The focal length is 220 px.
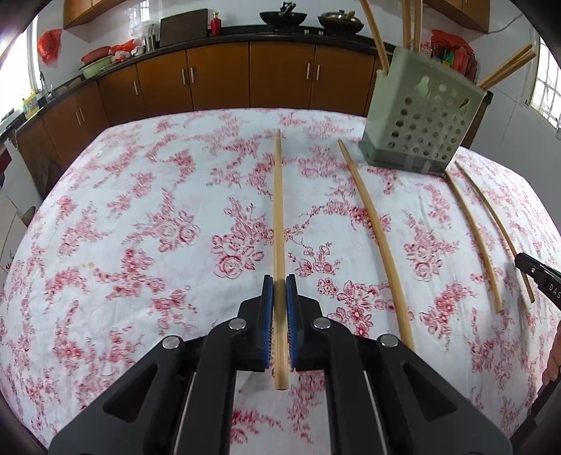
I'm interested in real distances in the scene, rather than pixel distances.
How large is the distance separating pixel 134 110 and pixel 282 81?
1047mm

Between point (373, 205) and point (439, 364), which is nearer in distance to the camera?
point (439, 364)

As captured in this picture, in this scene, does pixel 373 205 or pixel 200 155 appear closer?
pixel 373 205

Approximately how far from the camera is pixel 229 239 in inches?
6.11

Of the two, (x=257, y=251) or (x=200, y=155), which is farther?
(x=200, y=155)

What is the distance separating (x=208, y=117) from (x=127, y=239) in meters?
0.226

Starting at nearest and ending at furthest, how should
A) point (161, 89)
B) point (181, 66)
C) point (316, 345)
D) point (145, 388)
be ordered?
1. point (145, 388)
2. point (316, 345)
3. point (181, 66)
4. point (161, 89)

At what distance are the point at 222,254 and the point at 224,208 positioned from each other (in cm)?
4.5

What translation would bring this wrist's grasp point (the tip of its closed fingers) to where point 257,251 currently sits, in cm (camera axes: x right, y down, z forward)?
(-1.6, -1.8, 2.0)

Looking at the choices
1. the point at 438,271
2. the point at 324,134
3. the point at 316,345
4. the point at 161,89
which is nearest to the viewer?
the point at 316,345

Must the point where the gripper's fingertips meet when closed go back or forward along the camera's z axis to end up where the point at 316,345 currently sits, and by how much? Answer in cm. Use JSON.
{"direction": "back", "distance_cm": 6.0}

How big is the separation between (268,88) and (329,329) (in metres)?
1.378

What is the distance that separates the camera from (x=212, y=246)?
15.1 cm

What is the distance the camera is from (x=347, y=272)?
0.469 feet

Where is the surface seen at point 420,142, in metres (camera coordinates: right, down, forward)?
(0.164, -0.099, 0.199)

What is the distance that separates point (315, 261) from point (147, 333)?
0.124 metres

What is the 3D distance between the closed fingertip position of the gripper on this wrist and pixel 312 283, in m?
0.023

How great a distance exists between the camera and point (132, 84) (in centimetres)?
95.7

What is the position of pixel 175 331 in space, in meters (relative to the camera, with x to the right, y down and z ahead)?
(-0.063, 0.063, 0.110)

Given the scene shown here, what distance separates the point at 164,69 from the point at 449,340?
1596 mm

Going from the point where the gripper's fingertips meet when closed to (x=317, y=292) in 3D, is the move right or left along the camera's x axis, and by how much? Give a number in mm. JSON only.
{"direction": "right", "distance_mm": 25}

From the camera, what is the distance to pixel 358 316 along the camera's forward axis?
122 millimetres

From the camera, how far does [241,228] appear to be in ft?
0.533

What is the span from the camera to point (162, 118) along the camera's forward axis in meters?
0.297

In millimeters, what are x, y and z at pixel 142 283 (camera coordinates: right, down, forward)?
(-96, 39, 126)

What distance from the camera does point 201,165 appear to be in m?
0.212

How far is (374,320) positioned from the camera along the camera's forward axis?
0.120m
